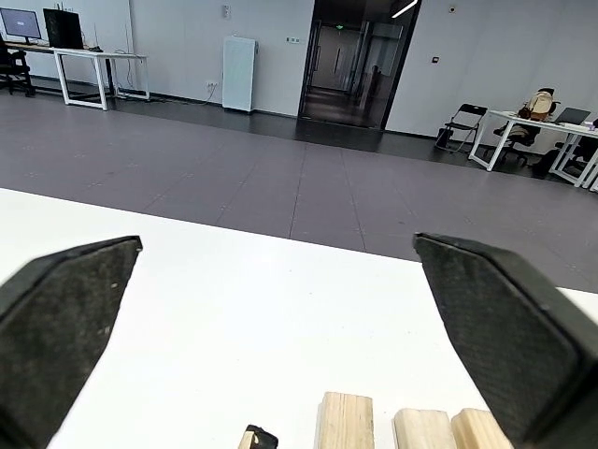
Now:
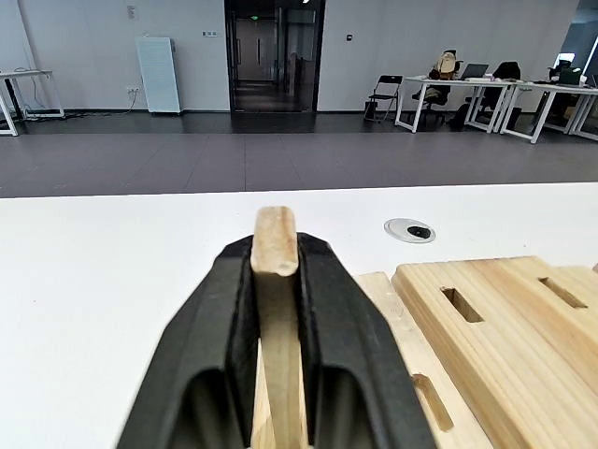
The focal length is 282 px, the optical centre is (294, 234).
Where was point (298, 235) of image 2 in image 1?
moved
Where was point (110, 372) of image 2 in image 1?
out of view
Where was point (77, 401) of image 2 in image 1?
out of view
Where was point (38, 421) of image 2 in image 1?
out of view
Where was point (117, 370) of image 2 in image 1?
out of view
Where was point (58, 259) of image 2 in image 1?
hidden
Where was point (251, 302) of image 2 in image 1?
on the gripper
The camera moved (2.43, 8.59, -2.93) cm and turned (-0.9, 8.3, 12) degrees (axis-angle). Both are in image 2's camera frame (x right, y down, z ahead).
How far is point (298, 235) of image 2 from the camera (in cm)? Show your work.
In image 1: it moved, so can't triangulate
Estimated depth ≈ 8.7 cm
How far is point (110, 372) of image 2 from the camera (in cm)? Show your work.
In image 1: out of view, so can't triangulate
Estimated depth ≈ 18.8 cm
